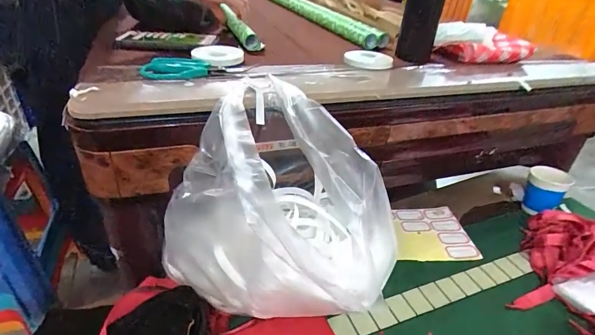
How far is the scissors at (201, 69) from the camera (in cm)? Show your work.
Opposite edges: (138, 68), (250, 68)
Physical span across the line of sight: about 15.9 cm
Apparent span = 250 - 138 = 112 px
Focal length: about 350 px
Distance = focal length * physical span / apparent span = 350 * 15.9 / 112 = 49.7 cm
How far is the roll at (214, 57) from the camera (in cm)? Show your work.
Opposite edges: (191, 56), (244, 56)
Physical span across the line of sight: about 8.2 cm
Apparent span = 244 - 191 = 53 px
Distance = focal length * physical span / apparent span = 350 * 8.2 / 53 = 54.2 cm
